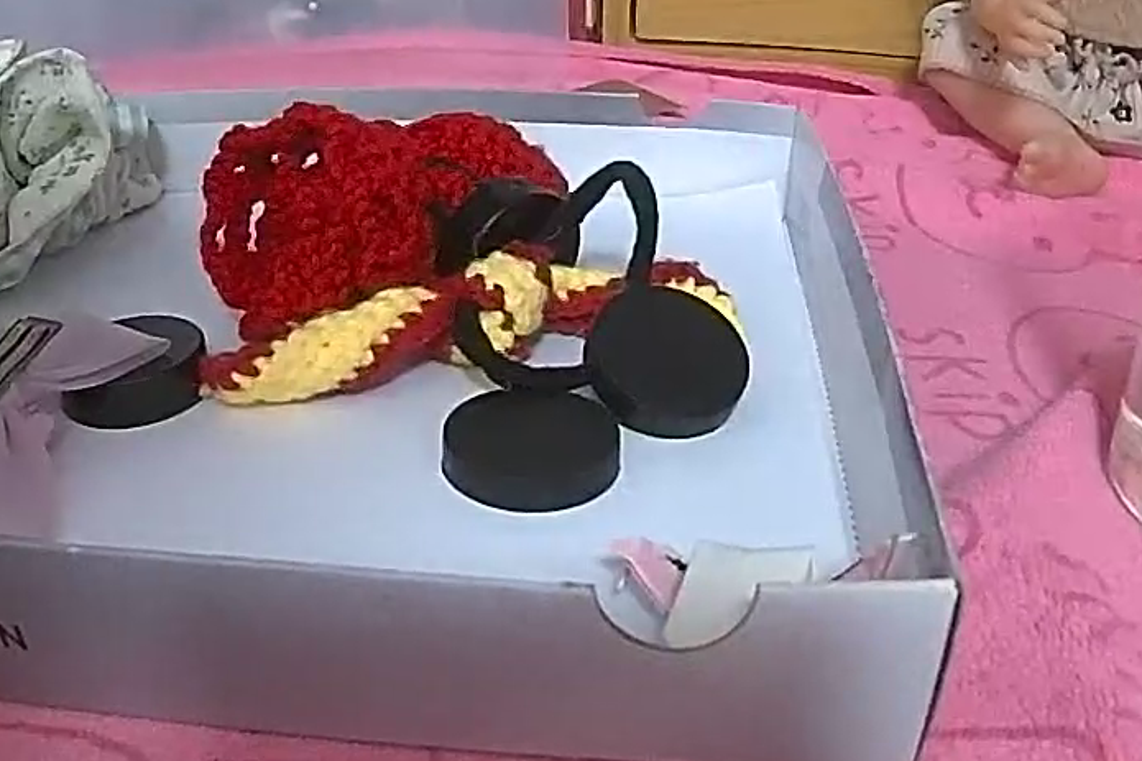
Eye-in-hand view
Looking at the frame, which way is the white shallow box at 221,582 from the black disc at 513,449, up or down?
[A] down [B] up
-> [A]
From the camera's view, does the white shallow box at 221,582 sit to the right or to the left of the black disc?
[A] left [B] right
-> [A]
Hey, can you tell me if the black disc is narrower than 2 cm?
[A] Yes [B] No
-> [B]
